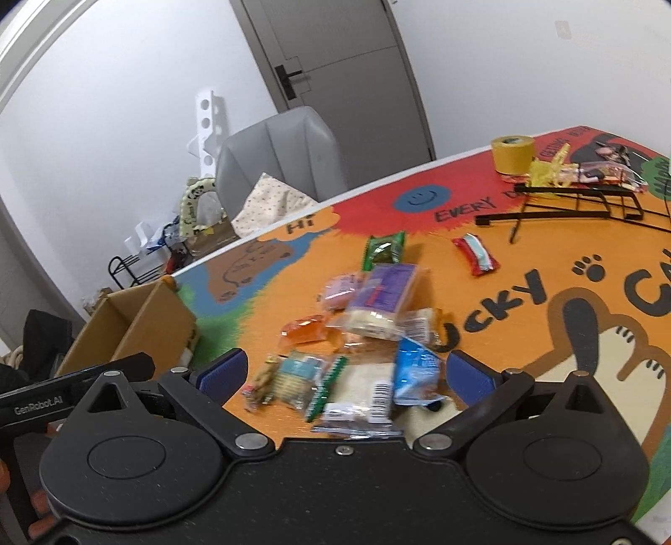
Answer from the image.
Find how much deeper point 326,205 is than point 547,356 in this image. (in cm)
37.7 centimetres

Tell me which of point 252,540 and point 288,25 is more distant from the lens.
point 288,25

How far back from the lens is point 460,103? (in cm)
128.3 centimetres

